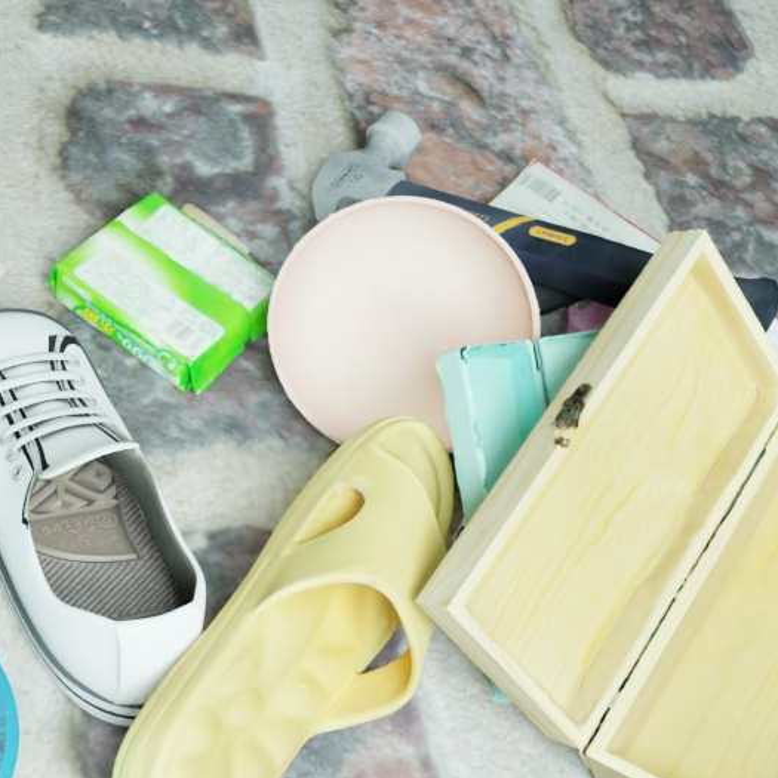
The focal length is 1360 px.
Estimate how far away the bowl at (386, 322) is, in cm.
79.1
